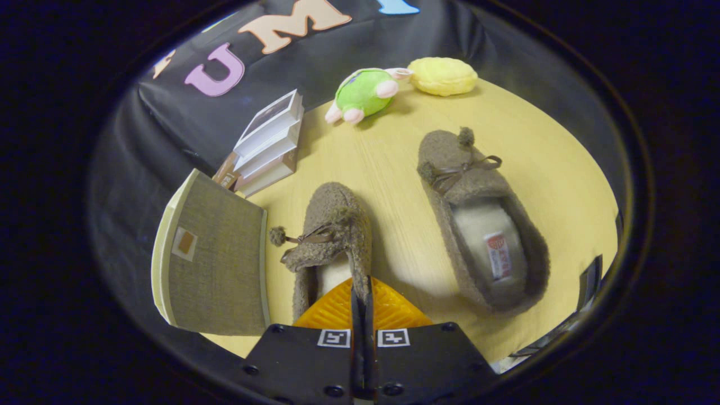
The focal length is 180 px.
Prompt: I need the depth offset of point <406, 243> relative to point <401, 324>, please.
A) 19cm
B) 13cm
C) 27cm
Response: B) 13cm

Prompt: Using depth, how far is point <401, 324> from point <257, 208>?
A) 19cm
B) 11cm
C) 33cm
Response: C) 33cm

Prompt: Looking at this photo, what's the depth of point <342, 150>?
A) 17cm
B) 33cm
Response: B) 33cm

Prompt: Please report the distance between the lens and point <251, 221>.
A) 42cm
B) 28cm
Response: B) 28cm

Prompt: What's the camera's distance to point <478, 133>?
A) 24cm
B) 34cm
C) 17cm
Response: A) 24cm

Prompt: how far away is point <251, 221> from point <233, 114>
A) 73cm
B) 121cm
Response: A) 73cm

